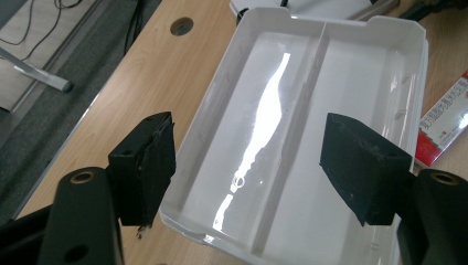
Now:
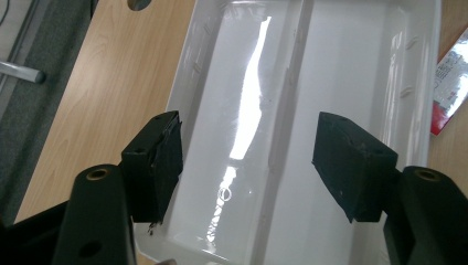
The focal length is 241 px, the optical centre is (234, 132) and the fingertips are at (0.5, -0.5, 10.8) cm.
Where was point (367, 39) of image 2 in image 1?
[370, 72]
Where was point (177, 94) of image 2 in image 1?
[209, 97]
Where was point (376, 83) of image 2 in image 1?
[376, 106]
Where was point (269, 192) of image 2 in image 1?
[278, 184]
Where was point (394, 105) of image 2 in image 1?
[389, 125]
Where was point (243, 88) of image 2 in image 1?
[265, 98]
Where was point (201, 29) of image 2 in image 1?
[237, 49]
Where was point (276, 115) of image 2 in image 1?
[290, 121]
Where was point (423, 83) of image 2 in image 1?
[413, 107]
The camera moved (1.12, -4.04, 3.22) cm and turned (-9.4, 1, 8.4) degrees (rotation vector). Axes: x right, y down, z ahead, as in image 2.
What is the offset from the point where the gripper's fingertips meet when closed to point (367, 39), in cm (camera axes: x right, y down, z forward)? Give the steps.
In image 1: (370, 72)
Lens distortion: small
With the camera's turn undone = (370, 72) rotated by (9.4, -1, -8.4) degrees = (359, 8)
Shift in y = 8 - 39 = -31 px
Pixels from centre = 8 - 132 = -124 px
Depth = (focal length · move down - pixels from centre · move ahead) / shift = (241 · (-4.04) - (-124) · 3.22) / (-31) = (-973.64 - (-399.28)) / (-31) = -574.36 / (-31) = 18.5 cm
Right of the camera ≈ 10.3 cm
Down from the camera ≈ -7.3 cm
From the fingertips = (right, down, depth) - fingertips = (10.3, -7.3, 18.5) - (0.5, -0.5, 10.8) = (9.8, -6.8, 7.7) cm
If I closed now, would that point be between the fingertips? no
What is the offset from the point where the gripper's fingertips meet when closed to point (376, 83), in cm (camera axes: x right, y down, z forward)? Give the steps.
In image 1: (376, 106)
Lens distortion: small
With the camera's turn undone = (376, 106) rotated by (9.4, -1, -8.4) degrees = (367, 44)
Shift in y = 44 - 83 = -39 px
Pixels from centre = 44 - 132 = -88 px
Depth = (focal length · move down - pixels from centre · move ahead) / shift = (241 · (-4.04) - (-88) · 3.22) / (-39) = (-973.64 - (-283.36)) / (-39) = -690.28 / (-39) = 17.7 cm
Right of the camera ≈ 10.6 cm
Down from the camera ≈ -3.7 cm
From the fingertips = (right, down, depth) - fingertips = (10.6, -3.7, 17.7) - (0.5, -0.5, 10.8) = (10.1, -3.2, 6.9) cm
If I closed now, would that point be between the fingertips? no
